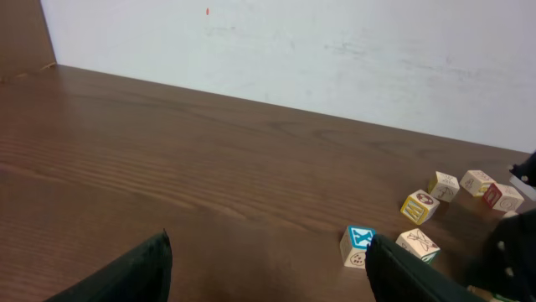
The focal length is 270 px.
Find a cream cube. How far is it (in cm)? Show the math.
Location: (477, 181)
Edge pixels: (468, 191), (484, 173)
Size in the image = √((484 − 468)² + (191 − 173)²) = 24 px
Actual size ≈ 3.6 cm
Depth = focal length × actual size ÷ size in the image = 270 × 3.6 ÷ 24 = 40.5 cm
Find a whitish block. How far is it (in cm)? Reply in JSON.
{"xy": [412, 240], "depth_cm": 28.9}
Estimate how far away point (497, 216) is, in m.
0.394
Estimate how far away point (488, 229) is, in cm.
36.7
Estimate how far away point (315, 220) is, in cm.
33.5
